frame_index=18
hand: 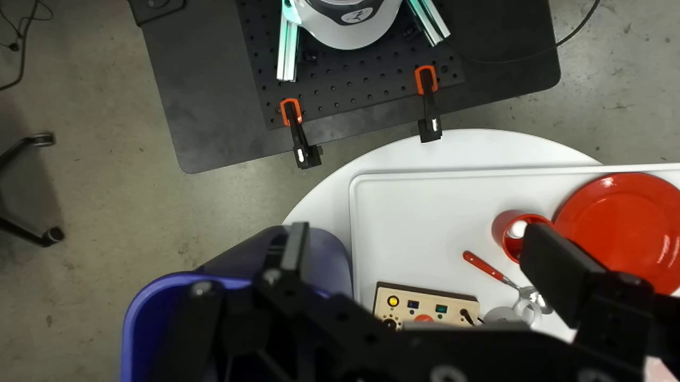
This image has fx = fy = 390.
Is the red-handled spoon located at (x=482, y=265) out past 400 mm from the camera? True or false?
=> True.
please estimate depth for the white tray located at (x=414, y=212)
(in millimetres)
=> 770 mm.
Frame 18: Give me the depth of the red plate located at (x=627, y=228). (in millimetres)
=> 726 mm.
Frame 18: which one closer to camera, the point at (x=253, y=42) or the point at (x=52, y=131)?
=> The point at (x=253, y=42).
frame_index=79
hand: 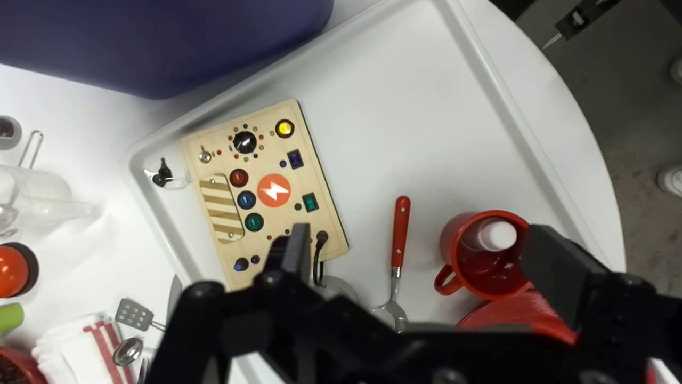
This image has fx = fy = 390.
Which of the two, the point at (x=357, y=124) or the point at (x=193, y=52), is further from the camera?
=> The point at (x=357, y=124).
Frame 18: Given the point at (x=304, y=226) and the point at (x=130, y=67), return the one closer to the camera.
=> The point at (x=304, y=226).
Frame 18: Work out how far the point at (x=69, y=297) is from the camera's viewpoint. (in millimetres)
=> 1870 mm.
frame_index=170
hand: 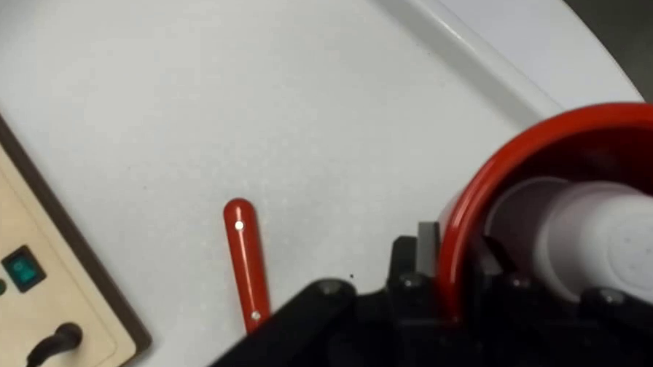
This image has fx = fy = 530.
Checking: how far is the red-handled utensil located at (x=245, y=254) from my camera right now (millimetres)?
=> 309 mm.
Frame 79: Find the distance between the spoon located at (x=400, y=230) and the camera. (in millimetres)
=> 485 mm.
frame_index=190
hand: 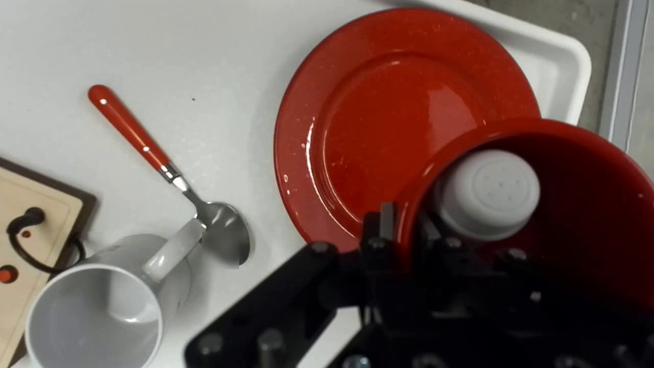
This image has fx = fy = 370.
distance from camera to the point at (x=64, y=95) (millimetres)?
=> 319 mm.
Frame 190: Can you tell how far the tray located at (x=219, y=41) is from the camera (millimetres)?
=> 335 mm.
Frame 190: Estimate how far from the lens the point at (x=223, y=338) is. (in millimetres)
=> 84 mm.
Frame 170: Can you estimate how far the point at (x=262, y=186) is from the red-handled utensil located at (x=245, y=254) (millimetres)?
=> 43 mm.
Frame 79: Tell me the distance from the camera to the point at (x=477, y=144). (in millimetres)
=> 485 mm.
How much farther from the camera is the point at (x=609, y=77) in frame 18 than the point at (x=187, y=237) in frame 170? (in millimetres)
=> 1045 mm.
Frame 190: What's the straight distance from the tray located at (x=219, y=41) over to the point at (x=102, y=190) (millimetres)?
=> 168 mm.
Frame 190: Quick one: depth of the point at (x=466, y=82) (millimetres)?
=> 340 mm.
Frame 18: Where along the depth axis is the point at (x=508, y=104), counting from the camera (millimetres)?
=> 1415 mm.
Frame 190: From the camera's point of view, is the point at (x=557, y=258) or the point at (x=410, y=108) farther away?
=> The point at (x=410, y=108).
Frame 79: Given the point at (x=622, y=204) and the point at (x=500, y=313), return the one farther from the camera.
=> The point at (x=622, y=204).
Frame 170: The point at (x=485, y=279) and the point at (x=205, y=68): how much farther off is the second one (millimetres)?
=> 205 mm.
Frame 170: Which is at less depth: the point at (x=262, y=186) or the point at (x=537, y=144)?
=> The point at (x=537, y=144).
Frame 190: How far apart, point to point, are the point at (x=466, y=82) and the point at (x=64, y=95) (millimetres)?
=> 351 mm.
